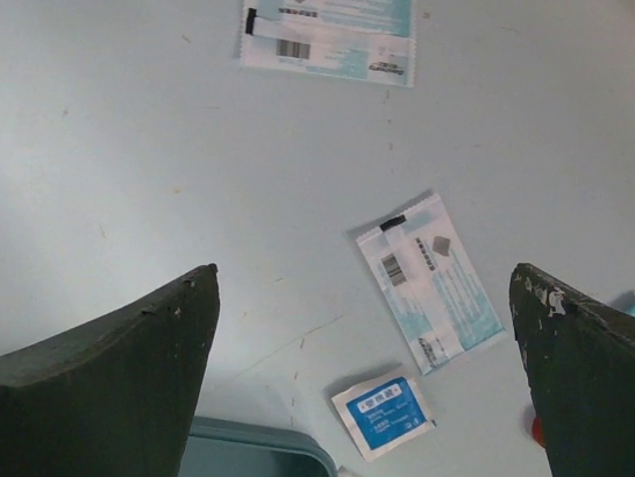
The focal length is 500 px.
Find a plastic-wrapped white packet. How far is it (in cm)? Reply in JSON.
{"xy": [383, 410], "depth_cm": 30.0}
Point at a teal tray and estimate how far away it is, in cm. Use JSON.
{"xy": [242, 457], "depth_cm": 28.3}
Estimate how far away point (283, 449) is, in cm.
26.5
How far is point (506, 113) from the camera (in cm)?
32.3
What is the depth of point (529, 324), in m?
0.132
